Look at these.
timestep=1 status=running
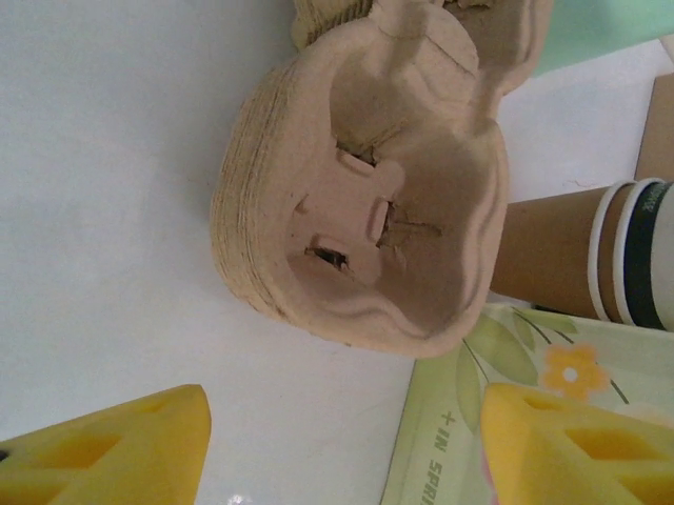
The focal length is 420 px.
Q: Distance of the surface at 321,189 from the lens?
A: 16.7 centimetres
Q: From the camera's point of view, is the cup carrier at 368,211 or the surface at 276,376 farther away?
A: The surface at 276,376
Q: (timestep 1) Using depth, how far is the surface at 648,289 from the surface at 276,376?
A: 18.4 centimetres
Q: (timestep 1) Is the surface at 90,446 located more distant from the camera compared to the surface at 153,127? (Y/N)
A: N
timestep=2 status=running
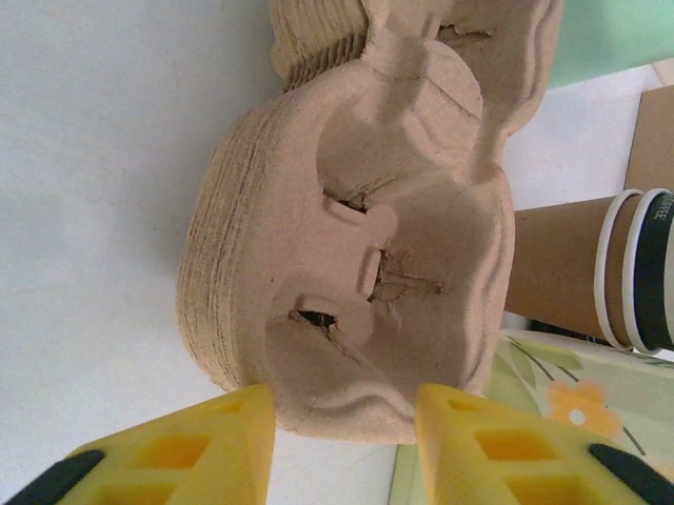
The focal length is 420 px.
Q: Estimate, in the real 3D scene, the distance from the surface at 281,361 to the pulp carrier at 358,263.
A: 6.2 centimetres
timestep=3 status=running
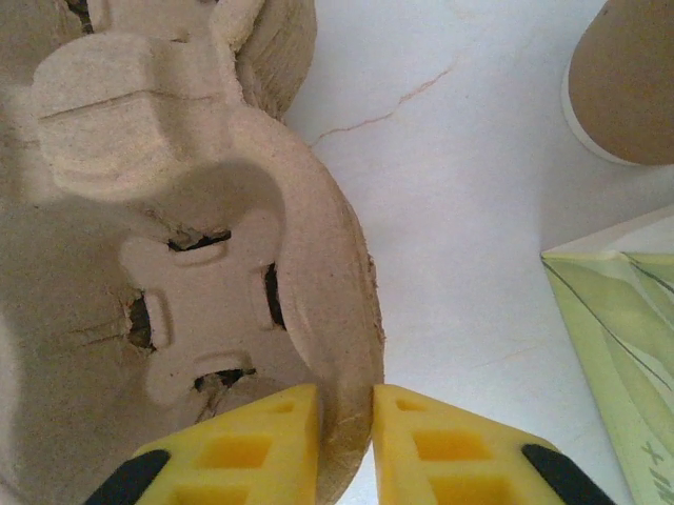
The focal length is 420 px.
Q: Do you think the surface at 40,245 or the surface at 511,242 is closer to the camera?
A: The surface at 40,245
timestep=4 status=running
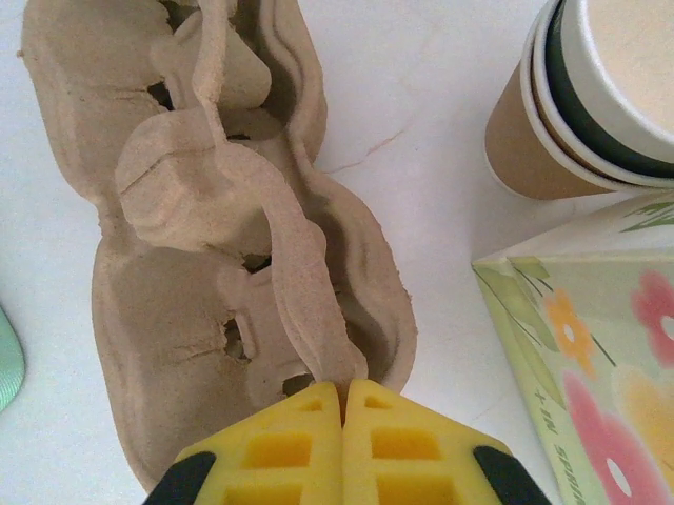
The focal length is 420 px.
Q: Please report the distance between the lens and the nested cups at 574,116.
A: 13.0 centimetres
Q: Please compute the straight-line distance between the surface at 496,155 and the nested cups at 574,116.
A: 8.1 centimetres
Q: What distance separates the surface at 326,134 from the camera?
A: 24.4 centimetres
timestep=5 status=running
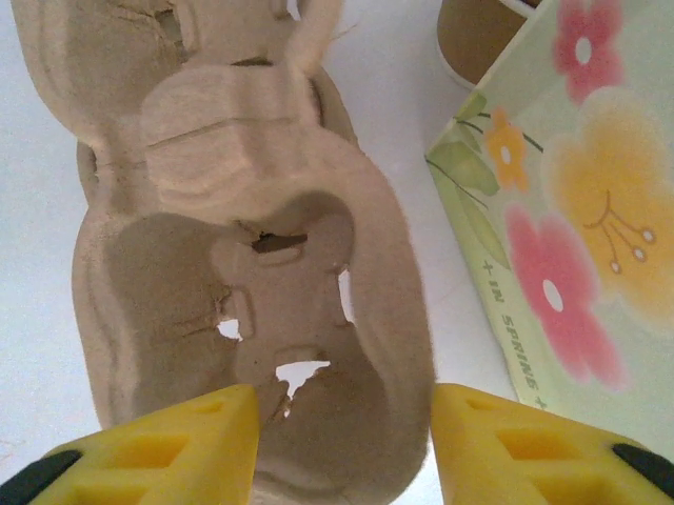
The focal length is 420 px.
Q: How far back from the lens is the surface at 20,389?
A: 23.0 centimetres
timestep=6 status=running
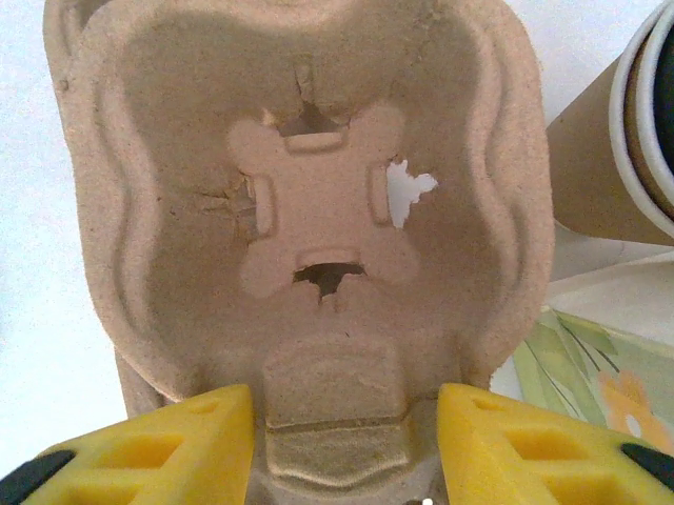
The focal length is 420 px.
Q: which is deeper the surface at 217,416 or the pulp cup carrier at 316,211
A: The pulp cup carrier at 316,211
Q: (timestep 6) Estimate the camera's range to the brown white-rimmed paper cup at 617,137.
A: 11.8 centimetres
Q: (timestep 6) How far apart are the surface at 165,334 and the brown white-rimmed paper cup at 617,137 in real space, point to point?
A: 13.4 centimetres
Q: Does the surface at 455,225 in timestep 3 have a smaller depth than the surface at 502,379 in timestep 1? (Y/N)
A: Y
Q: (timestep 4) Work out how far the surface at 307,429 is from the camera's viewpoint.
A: 7.1 centimetres
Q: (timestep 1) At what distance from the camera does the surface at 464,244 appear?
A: 16.2 centimetres
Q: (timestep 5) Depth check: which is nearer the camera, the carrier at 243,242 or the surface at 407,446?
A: The surface at 407,446
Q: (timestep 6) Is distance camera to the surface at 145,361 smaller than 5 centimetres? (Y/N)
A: N
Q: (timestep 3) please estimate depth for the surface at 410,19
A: 17.5 centimetres
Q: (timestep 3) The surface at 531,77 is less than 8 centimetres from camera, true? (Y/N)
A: N
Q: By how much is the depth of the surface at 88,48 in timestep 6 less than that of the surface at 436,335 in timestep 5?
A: 14.6 centimetres
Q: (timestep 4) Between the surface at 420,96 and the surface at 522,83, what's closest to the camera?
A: The surface at 522,83
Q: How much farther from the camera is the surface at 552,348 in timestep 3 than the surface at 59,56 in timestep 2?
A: 3.5 centimetres
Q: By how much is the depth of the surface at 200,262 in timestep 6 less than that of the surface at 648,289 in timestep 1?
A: 8.0 centimetres
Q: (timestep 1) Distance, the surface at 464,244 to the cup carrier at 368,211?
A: 4.4 centimetres
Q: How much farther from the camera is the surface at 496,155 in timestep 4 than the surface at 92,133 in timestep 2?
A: 6.7 centimetres
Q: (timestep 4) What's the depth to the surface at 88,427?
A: 24.1 centimetres
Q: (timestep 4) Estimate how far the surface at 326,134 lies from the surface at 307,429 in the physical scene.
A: 20.0 centimetres
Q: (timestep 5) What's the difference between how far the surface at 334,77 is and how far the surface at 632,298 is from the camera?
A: 13.8 centimetres
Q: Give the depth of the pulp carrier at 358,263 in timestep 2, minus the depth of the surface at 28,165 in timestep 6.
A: -5.4 centimetres
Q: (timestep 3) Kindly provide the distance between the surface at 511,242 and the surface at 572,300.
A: 3.2 centimetres
